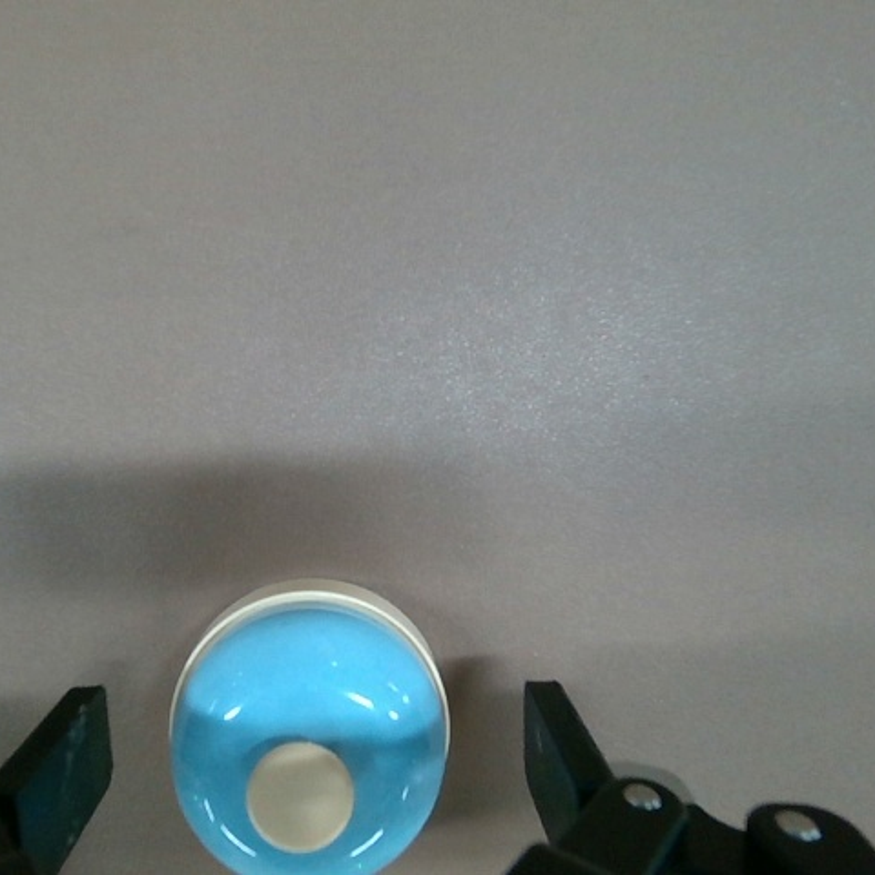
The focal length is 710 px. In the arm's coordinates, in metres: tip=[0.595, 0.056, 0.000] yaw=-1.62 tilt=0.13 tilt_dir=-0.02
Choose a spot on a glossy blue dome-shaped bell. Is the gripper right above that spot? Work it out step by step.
Glossy blue dome-shaped bell: pixel (308, 724)
Going straight down, the gripper lands at: (316, 697)
Error right in the image ≈ 0.001 m
Error up in the image ≈ 0.005 m (as if seen from straight overhead; perspective puts the point's pixel below the landing spot)
Image right, in the arm's axes = (cos(yaw), sin(yaw)) = (cos(-1.62), sin(-1.62)) = (-0.049, -0.999)
Image up, in the arm's axes = (-sin(yaw), cos(yaw)) = (0.999, -0.049)
Move = error right × image right + error up × image up = 0.001 × (-0.049, -0.999) + 0.005 × (0.999, -0.049) = (0.005, -0.001) m
New position = tip + move = (0.595, 0.056) + (0.005, -0.001) = (0.600, 0.055) m
Length of the move = √(0.005² + (-0.001)²) = 0.005 m
Lined up (within 0.02 m)? 0.005 < 0.02, so yes
